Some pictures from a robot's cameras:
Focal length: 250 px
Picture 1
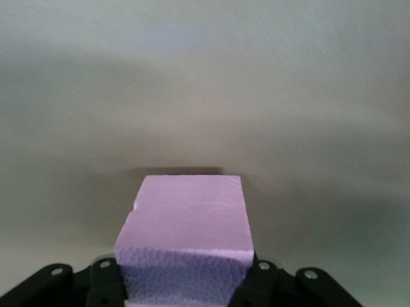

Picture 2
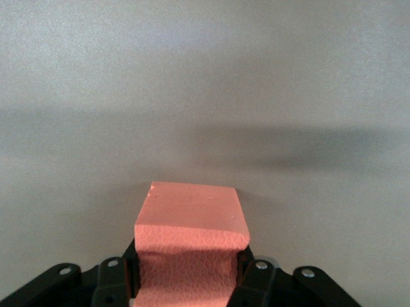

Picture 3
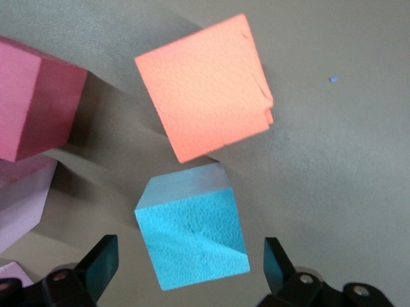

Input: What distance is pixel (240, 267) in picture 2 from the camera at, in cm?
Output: 12.6 centimeters
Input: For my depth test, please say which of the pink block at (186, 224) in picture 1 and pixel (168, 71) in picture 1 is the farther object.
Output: pixel (168, 71) in picture 1
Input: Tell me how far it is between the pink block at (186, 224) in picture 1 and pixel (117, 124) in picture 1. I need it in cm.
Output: 8.5 centimeters
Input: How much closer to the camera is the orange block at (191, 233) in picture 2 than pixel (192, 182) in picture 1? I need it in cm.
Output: 2.1 centimeters
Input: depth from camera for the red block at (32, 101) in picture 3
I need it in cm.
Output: 13.0 centimeters
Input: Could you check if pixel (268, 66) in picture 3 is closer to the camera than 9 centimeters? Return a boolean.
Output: false
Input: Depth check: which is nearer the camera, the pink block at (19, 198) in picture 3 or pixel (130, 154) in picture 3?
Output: the pink block at (19, 198) in picture 3
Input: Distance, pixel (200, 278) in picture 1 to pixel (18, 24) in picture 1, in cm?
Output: 16.7 centimeters
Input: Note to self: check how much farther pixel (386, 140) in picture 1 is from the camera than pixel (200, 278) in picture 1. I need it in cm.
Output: 6.1 centimeters
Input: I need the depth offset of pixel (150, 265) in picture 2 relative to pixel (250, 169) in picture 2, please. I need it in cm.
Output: -4.6 centimeters
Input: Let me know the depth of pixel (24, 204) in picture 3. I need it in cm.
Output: 17.1 centimeters
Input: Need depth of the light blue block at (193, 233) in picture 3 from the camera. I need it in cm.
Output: 14.7 centimeters
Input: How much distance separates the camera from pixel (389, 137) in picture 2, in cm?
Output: 17.4 centimeters
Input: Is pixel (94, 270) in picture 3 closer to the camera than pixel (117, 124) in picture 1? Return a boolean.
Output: true
